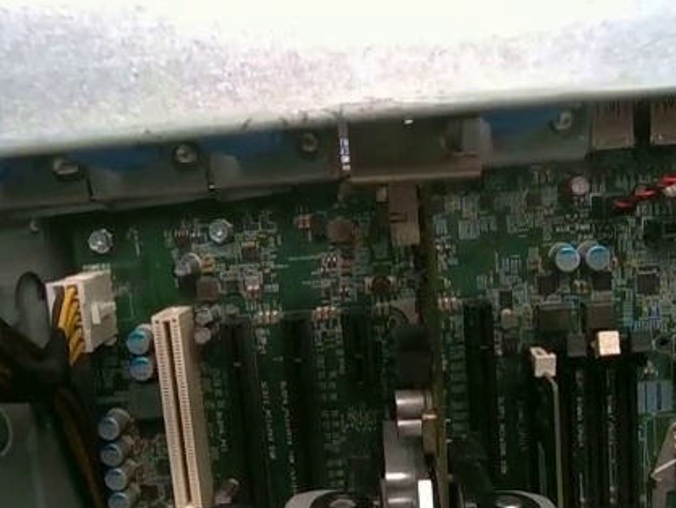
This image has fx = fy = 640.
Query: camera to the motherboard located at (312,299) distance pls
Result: 21.9 centimeters
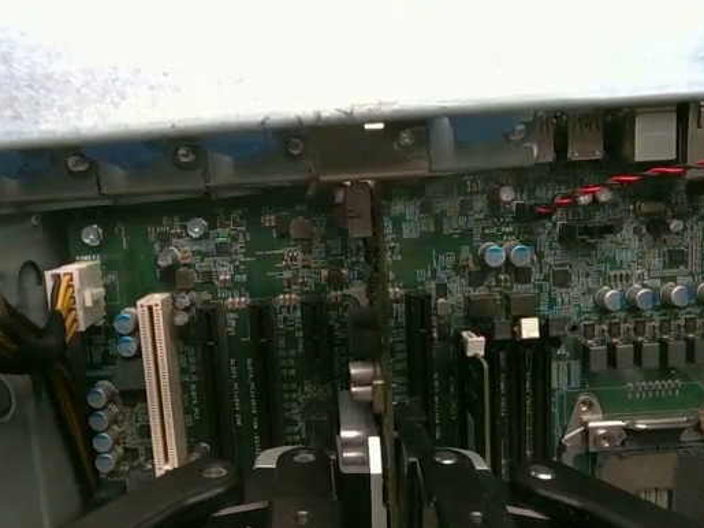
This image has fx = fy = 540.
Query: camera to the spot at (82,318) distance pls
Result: 18.8 centimeters
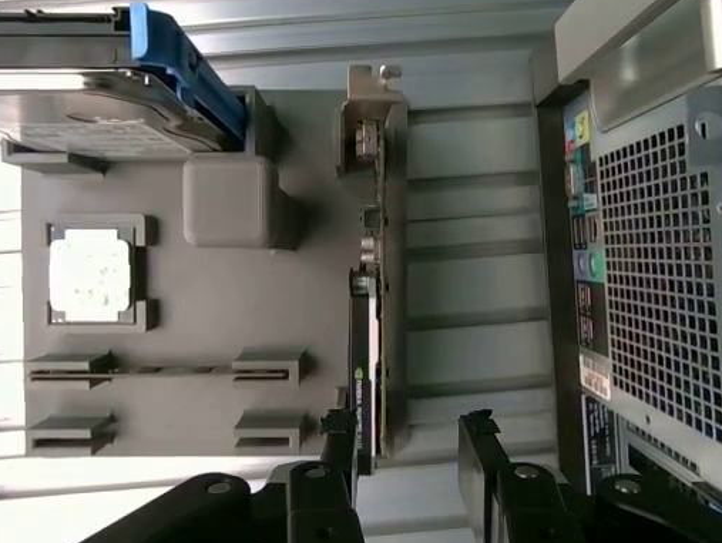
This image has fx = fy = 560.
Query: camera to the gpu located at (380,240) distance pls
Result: 24.2 centimeters
